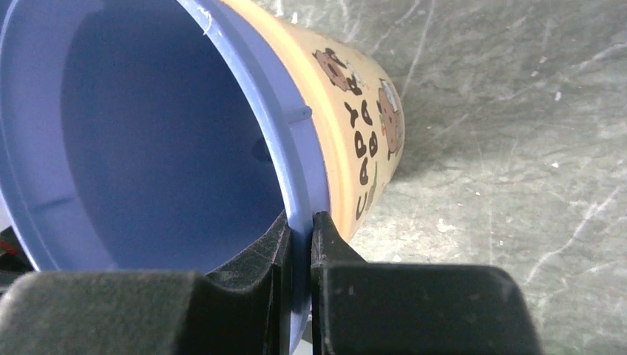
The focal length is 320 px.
What's the depth of pixel (49,323) in this frame? A rough figure will do. 30 mm
Need depth of pixel (20,252) from the camera. A rough figure will do. 299 mm
Please compare pixel (572,254) and pixel (380,58) and say which is nearer to the camera. Pixel (572,254)
What's the front-to-back distance from pixel (182,237) to pixel (449,208), relative to the camera? A rough figure will do. 106 mm
Distance of pixel (182,237) relative to pixel (20,252)? A rough figure will do. 161 mm
camera to pixel (229,174) distance pls
A rough figure will do. 320 mm
